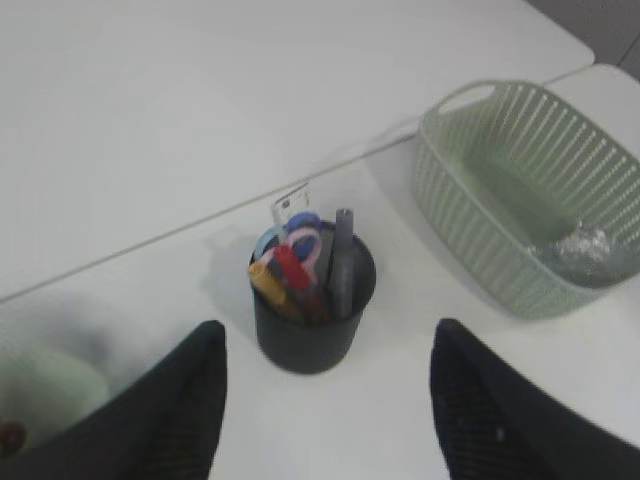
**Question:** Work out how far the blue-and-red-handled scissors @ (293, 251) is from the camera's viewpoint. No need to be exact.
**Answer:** 0.32 m.

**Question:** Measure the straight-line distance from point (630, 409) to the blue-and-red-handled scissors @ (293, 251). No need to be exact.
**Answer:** 0.30 m.

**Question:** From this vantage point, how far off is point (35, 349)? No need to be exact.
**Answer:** 0.34 m.

